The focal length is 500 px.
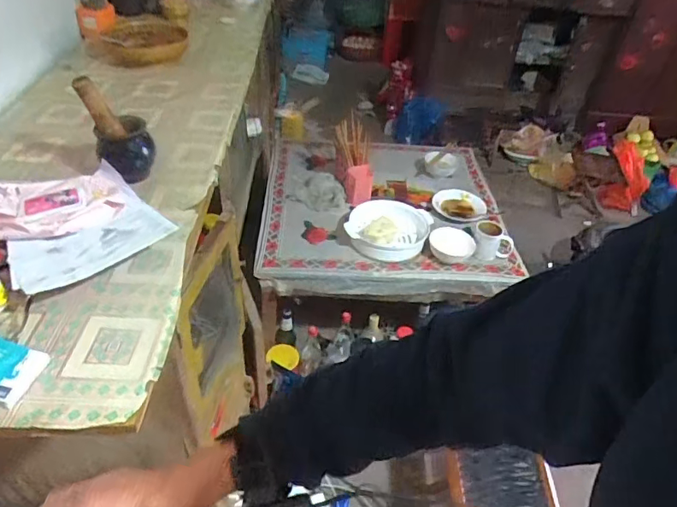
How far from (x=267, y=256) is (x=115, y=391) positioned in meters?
0.847

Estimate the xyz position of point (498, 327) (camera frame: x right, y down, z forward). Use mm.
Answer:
(112, 52, 349)

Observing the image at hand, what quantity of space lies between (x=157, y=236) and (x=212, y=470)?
0.395 metres

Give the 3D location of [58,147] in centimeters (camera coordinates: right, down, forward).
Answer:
(-56.1, -21.3, 100.3)

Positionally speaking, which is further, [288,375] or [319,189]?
[319,189]

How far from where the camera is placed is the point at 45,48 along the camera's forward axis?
1.328m

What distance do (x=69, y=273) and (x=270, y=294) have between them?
0.809 m

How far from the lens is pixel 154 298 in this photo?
27.92 inches

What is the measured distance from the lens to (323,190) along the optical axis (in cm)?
160.8

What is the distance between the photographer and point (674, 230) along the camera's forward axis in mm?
219

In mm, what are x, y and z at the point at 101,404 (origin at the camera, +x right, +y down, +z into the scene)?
(-274, 174, 572)

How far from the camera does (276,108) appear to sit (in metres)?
2.386

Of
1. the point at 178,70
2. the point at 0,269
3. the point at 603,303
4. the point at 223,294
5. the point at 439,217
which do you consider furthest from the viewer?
the point at 439,217

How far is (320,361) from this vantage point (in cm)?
161.7

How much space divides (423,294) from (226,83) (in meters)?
0.783

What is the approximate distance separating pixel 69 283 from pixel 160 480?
33.9 cm

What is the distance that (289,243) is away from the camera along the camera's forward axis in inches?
57.59

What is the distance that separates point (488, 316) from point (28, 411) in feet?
1.690

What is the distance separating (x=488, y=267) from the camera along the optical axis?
1.443 m

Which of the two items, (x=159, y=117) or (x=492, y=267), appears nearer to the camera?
(x=159, y=117)

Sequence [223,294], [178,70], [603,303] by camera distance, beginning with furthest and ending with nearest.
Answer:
1. [178,70]
2. [223,294]
3. [603,303]

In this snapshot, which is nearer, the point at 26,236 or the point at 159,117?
the point at 26,236

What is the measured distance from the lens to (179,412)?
877mm
